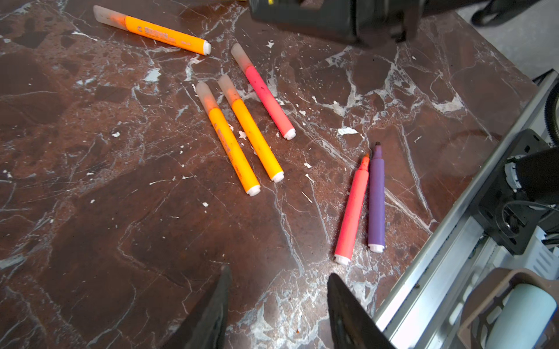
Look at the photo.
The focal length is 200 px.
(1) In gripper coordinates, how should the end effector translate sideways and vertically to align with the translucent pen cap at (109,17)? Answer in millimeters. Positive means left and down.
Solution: +197, -138
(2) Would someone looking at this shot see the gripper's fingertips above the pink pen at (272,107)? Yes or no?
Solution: No
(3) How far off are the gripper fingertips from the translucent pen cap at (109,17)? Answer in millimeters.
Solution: 330
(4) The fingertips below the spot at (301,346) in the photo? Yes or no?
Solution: No
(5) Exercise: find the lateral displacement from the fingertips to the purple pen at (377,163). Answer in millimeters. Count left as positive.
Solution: -119
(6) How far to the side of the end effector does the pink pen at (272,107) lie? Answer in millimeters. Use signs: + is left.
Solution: +4
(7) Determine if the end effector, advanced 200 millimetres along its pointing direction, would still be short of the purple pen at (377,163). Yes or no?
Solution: No
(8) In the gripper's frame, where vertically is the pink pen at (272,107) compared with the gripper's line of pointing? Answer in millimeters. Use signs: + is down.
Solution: -49
